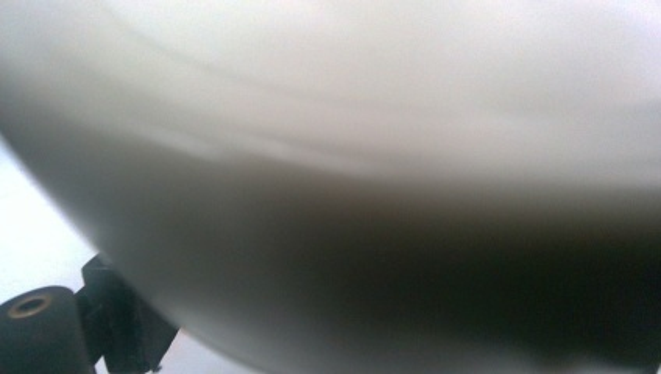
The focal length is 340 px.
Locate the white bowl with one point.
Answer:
(374, 117)

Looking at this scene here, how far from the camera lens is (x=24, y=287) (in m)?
0.175

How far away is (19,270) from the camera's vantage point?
0.594 ft

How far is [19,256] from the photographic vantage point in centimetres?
18.7

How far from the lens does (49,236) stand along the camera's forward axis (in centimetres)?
19.5

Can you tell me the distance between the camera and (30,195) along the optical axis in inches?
8.48
